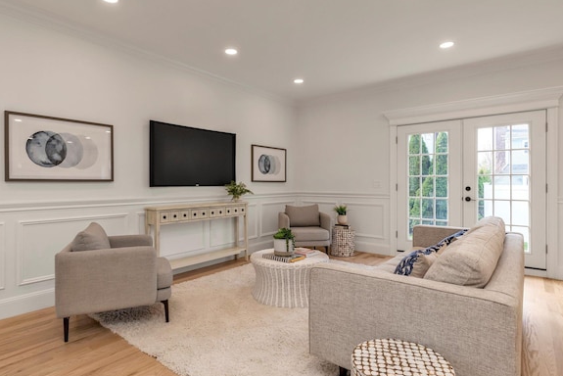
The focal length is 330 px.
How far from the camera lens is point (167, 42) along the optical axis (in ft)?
11.6

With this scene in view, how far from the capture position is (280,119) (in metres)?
5.88

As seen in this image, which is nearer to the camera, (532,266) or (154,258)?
(154,258)

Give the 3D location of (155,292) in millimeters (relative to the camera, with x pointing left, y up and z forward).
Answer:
(1001, -825, 2593)

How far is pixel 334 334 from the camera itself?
6.01ft

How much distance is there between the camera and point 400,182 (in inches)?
203

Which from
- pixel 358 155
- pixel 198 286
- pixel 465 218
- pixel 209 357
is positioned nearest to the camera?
pixel 209 357

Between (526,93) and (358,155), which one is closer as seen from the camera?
(526,93)

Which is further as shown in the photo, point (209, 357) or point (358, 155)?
point (358, 155)

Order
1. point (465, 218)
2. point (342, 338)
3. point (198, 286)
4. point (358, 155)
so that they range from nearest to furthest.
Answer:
1. point (342, 338)
2. point (198, 286)
3. point (465, 218)
4. point (358, 155)

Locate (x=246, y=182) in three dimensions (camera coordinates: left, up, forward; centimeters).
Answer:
(55, 9, 516)

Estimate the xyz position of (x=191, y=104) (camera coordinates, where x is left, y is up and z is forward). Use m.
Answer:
(1.20, 1.12, 4.35)

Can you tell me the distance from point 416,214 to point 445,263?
3.62 meters

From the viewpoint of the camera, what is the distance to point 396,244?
5204 mm

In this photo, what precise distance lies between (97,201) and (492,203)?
4800 mm

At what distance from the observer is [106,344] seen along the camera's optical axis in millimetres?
2352

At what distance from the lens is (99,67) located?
340 centimetres

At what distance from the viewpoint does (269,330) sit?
256cm

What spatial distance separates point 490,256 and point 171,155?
3.45m

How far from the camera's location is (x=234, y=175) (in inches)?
193

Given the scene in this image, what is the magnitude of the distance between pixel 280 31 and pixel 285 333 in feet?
9.19

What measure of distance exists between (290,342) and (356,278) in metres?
0.94

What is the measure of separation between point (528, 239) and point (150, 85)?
16.4 feet
